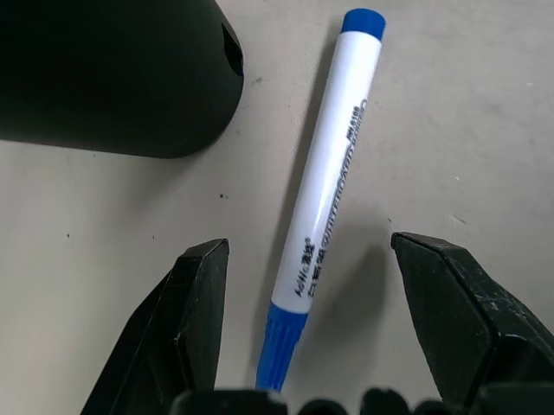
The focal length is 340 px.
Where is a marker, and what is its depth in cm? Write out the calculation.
Pixel: (327, 185)
Edges: (297, 194), (338, 205)
Span in pixels = sqrt((338 - 297)^2 + (205 - 194)^2) = 42 px
Physical span: about 1.3 cm
Depth = focal length * physical span / span in pixels = 340 * 1.3 / 42 = 10.5 cm
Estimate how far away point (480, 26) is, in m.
0.101
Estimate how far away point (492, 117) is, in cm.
10.1
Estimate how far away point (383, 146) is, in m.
0.110
